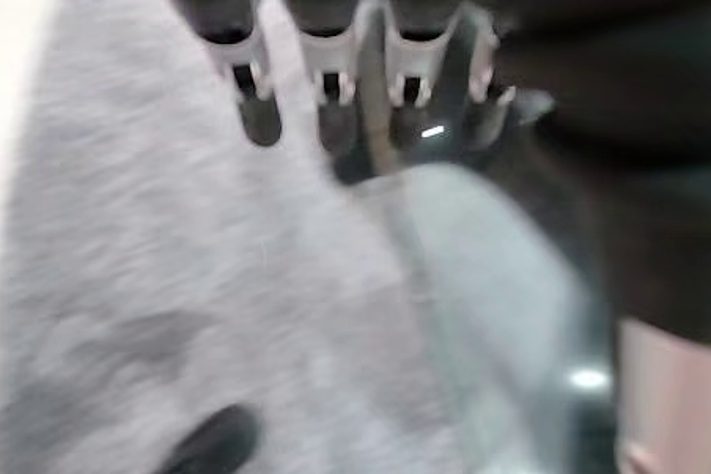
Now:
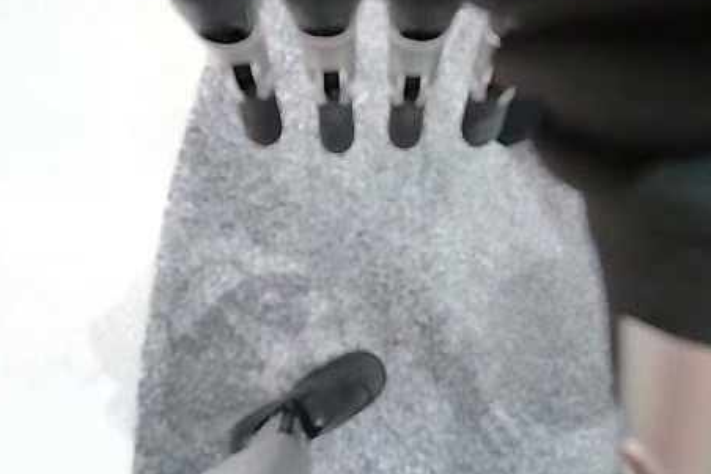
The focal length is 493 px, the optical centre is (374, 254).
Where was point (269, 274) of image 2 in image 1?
[125, 345]
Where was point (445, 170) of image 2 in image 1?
[295, 214]
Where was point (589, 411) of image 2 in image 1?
[449, 413]
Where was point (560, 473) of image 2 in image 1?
out of view
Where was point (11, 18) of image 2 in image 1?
out of view
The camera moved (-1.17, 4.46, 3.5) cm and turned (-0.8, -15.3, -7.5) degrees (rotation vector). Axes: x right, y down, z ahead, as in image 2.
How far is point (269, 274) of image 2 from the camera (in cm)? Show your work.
In image 1: (125, 345)
Lens distortion: small
With the camera's turn undone = (125, 345) rotated by (0.8, 15.3, 7.5) degrees = (266, 308)
Disparity in y = 308 − 274 = 34 px
Pixels from centre = 308 − 254 = 54 px
Depth = (focal length × move down − pixels from centre × move ahead) ÷ disparity = (493 × 4.46 − 54 × 3.5) ÷ 34 = (2198.78 − 189) ÷ 34 = 2009.78 ÷ 34 = 59.1 cm
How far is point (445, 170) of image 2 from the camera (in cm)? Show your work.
In image 1: (295, 214)
Lens distortion: small
With the camera's turn undone = (295, 214) rotated by (0.8, 15.3, 7.5) degrees = (433, 206)
Disparity in y = 206 − 170 = 36 px
Pixels from centre = 206 − 254 = -48 px
Depth = (focal length × move down − pixels from centre × move ahead) ÷ disparity = (493 × 4.46 − (-48) × 3.5) ÷ 36 = (2198.78 − (-168)) ÷ 36 = 2366.78 ÷ 36 = 65.7 cm
